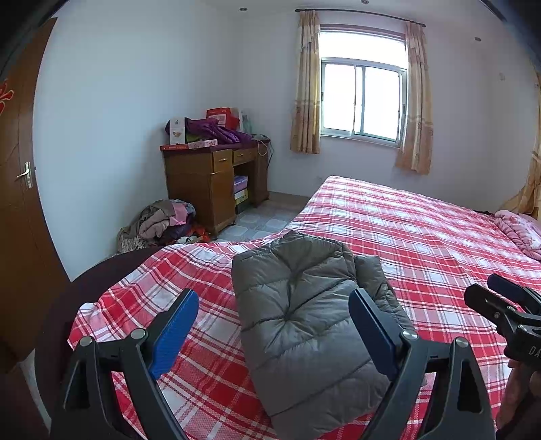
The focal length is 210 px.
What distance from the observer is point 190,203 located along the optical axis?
171.1 centimetres

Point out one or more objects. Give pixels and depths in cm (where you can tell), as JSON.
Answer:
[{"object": "bed", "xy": [423, 237], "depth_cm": 66.6}, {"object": "folded grey jacket", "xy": [304, 325]}]

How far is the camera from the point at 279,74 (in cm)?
195.0

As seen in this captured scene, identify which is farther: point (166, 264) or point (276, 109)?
point (276, 109)

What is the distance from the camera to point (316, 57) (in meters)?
1.64

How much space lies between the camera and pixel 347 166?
214.3cm

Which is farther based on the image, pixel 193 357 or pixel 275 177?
pixel 275 177

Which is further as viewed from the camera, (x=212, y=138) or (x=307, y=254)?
(x=212, y=138)

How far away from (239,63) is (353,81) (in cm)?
145.3

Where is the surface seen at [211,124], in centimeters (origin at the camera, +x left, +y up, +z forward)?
(52.4, 92.4, 156.4)

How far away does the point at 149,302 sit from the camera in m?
0.36

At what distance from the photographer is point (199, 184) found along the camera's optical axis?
159.2cm

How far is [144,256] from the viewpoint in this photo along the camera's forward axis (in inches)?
19.29

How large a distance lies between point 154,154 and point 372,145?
2.17 metres

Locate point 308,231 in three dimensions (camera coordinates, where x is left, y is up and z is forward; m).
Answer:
(-0.118, 0.003, 0.675)

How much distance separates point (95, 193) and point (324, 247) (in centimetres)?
155.2

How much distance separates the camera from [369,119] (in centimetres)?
189.5

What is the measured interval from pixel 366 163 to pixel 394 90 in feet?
3.19
